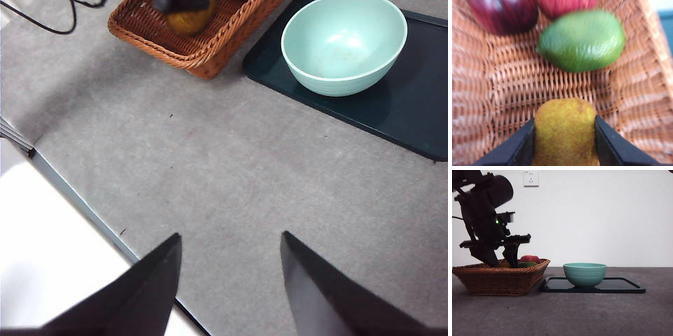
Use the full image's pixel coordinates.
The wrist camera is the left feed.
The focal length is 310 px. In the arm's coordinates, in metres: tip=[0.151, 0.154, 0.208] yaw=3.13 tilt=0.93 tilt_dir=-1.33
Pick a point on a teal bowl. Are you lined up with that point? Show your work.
Teal bowl: at (342, 43)
Where the gripper would land if lowered straight down: (296, 302)
Error right in the picture ≈ 0.084 m
Error up in the picture ≈ 0.283 m
Picture right, in the arm's axes = (cos(yaw), sin(yaw)) = (cos(3.13), sin(3.13)) = (-1.000, 0.012)
Picture up, in the arm's axes = (-sin(yaw), cos(yaw)) = (-0.012, -1.000)
Move = error right × picture right + error up × picture up = 0.084 × (-1.000, 0.012) + 0.283 × (-0.012, -1.000) = (-0.087, -0.282) m
New position = tip + move = (0.151, 0.154) + (-0.087, -0.282) = (0.064, -0.128) m
Length of the move = √((-0.087)² + (-0.282)²) = 0.295 m
Lined up (within 0.02 m)? 0.295 ≥ 0.02, so no
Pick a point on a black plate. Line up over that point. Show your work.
Black plate: at (412, 104)
Where the gripper would land if lowered straight down: (296, 302)
Error right in the picture ≈ 0.136 m
Error up in the picture ≈ 0.185 m
Picture right, in the arm's axes = (cos(yaw), sin(yaw)) = (cos(3.13), sin(3.13)) = (-1.000, 0.012)
Picture up, in the arm's axes = (-sin(yaw), cos(yaw)) = (-0.012, -1.000)
Move = error right × picture right + error up × picture up = 0.136 × (-1.000, 0.012) + 0.185 × (-0.012, -1.000) = (-0.138, -0.183) m
New position = tip + move = (0.151, 0.154) + (-0.138, -0.183) = (0.013, -0.029) m
Length of the move = √((-0.138)² + (-0.183)²) = 0.229 m
Lined up before moving (within 0.02 m)? 0.229 ≥ 0.02, so no
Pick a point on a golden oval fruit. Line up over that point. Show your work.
Golden oval fruit: at (184, 20)
Where the gripper would land if lowered straight down: (296, 302)
Error right in the picture ≈ -0.105 m
Error up in the picture ≈ 0.342 m
Picture right, in the arm's axes = (cos(yaw), sin(yaw)) = (cos(3.13), sin(3.13)) = (-1.000, 0.012)
Picture up, in the arm's axes = (-sin(yaw), cos(yaw)) = (-0.012, -1.000)
Move = error right × picture right + error up × picture up = -0.105 × (-1.000, 0.012) + 0.342 × (-0.012, -1.000) = (0.101, -0.343) m
New position = tip + move = (0.151, 0.154) + (0.101, -0.343) = (0.252, -0.189) m
Length of the move = √(0.101² + (-0.343)²) = 0.358 m
Lined up before moving (within 0.02 m)? 0.358 ≥ 0.02, so no
